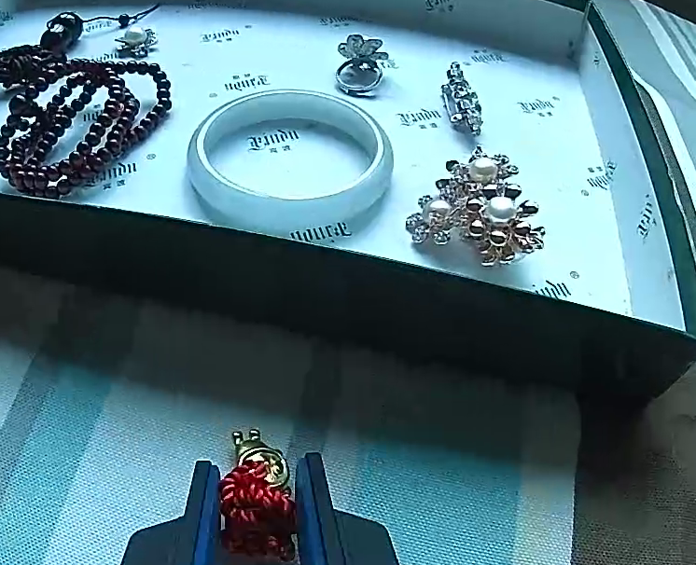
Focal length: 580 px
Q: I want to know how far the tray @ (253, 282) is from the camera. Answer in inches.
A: About 5.5 inches.
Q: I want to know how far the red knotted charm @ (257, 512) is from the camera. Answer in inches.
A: About 4.2 inches.
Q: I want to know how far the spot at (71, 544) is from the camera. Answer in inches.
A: About 4.4 inches.
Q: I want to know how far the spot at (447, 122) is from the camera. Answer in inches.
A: About 8.7 inches.
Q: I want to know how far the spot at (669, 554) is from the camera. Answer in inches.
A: About 4.8 inches.
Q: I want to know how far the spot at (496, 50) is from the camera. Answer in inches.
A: About 10.5 inches.
